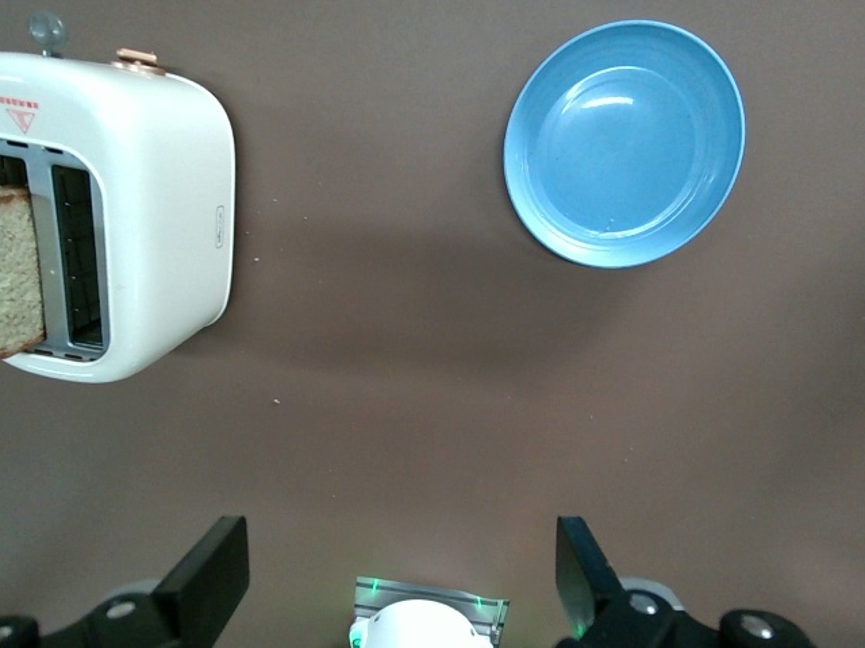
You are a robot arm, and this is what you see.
- fingertips to the blue plate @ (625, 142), forward component along the gripper's axis only (centimetres)?
- About 30.9 centimetres
- Gripper needs to face the blue plate. What's the shift across and up/down (centimetres)?
- 17.4 centimetres to the right; 19.9 centimetres up
- Project the fingertip-to-toaster vector onto the approach axis: how long is it (centimetres)?
- About 20.2 centimetres
- Is the toaster left or right of the gripper, and by how much (centimetres)?
- 18.6 centimetres to the left
